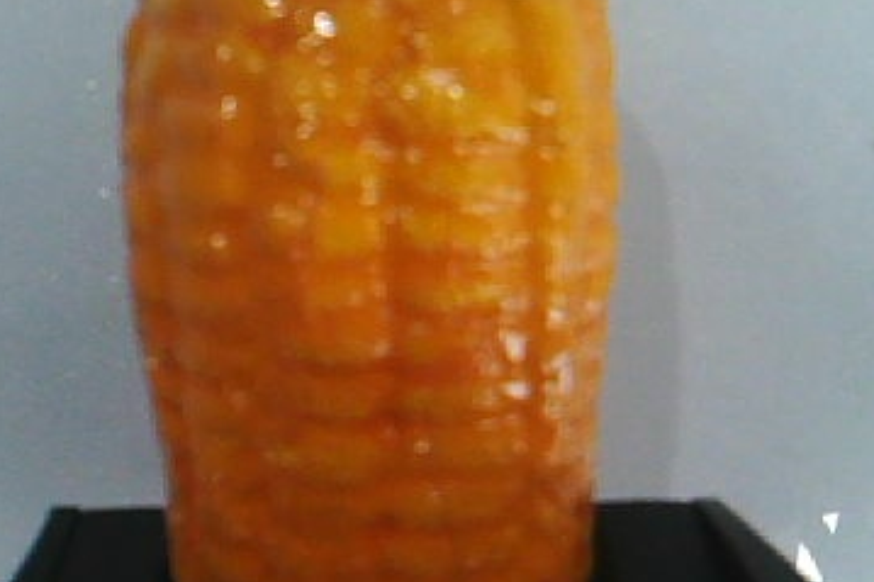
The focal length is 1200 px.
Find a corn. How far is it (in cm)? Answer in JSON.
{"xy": [366, 101], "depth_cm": 8.5}
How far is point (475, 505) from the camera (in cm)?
9.0
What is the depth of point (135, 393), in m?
0.14
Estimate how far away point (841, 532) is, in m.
0.14
